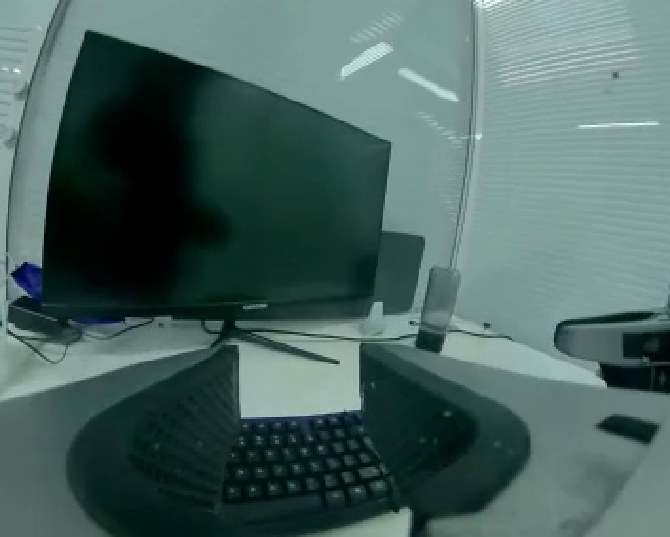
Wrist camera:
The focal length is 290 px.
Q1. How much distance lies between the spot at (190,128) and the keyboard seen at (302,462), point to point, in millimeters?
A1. 431 millimeters

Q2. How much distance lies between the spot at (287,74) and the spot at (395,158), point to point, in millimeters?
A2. 391 millimeters

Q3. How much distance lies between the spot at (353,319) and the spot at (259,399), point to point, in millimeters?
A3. 410 millimeters

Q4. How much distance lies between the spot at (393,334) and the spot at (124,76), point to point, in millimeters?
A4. 757 millimeters

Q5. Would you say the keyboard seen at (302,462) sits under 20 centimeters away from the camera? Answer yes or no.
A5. no

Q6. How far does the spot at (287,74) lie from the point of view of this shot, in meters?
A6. 0.563 meters

